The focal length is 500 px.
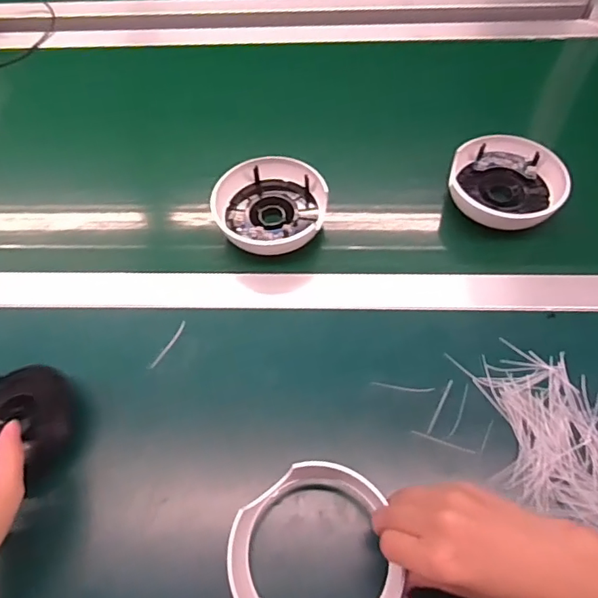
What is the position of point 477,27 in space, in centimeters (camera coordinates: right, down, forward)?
(28.1, -42.6, 78.9)

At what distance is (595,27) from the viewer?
70.5 cm

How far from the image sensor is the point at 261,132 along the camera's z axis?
3.421 ft

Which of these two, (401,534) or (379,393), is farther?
(379,393)

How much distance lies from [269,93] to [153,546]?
0.85 metres

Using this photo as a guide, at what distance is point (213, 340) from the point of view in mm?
463

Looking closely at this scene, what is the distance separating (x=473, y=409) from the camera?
42.7cm

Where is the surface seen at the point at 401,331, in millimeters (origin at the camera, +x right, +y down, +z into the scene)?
(93, 29, 454)

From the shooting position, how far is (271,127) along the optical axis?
1.03 m

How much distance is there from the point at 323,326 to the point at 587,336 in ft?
0.78

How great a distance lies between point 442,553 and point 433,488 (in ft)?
0.13

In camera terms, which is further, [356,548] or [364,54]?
[364,54]

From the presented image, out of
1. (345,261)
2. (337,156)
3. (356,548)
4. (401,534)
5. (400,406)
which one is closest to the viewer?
(401,534)

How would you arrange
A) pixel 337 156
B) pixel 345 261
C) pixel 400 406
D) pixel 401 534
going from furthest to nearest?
pixel 337 156 > pixel 345 261 > pixel 400 406 > pixel 401 534

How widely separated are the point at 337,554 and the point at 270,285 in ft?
0.90

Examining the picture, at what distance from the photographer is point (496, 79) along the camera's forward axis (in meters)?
0.85

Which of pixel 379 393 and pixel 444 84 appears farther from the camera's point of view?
pixel 444 84

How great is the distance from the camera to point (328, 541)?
37.7 cm

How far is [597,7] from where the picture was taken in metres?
0.71

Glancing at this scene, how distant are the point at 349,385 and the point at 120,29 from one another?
719 mm

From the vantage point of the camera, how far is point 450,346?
1.490ft

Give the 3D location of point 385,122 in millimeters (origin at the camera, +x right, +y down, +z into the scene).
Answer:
(165, -338, 963)

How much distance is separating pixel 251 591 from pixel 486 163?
46.7 cm
